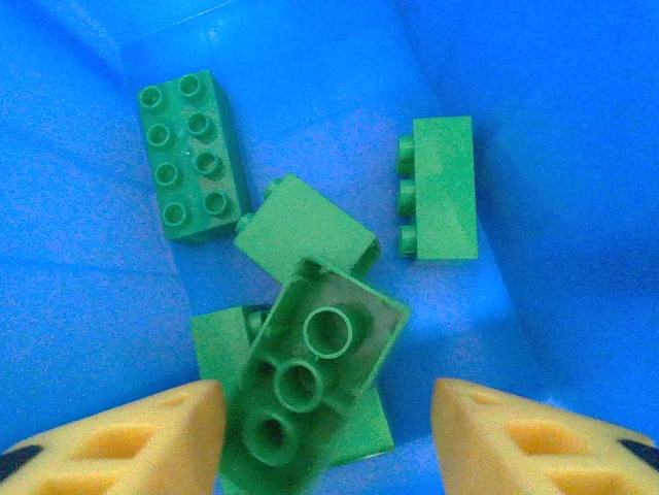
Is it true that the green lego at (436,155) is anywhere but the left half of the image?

Yes

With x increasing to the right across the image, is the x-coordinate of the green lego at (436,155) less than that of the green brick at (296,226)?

No

